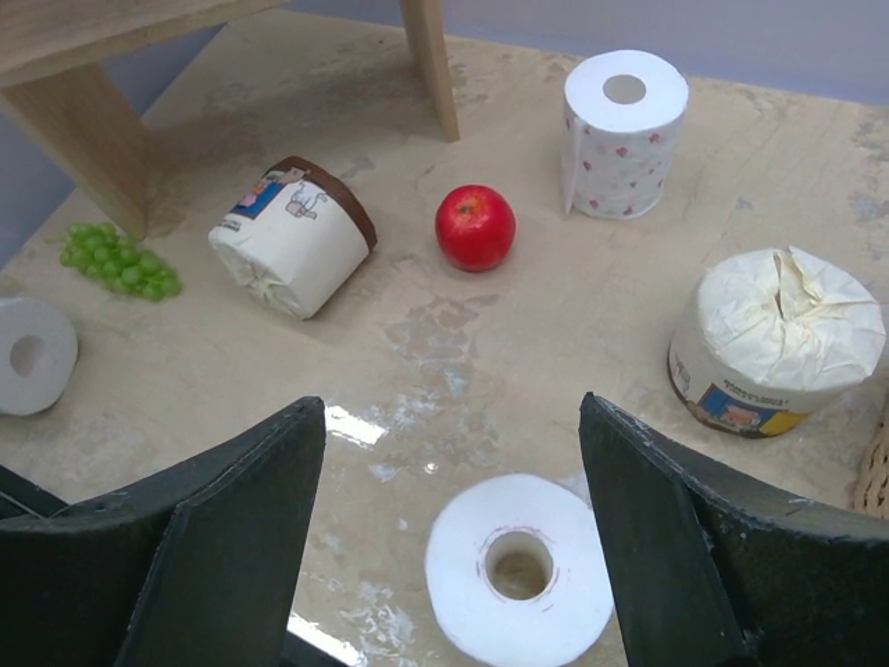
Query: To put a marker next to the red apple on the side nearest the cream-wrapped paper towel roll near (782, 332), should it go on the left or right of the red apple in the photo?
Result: right
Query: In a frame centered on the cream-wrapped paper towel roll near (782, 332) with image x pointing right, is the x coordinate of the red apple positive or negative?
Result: negative
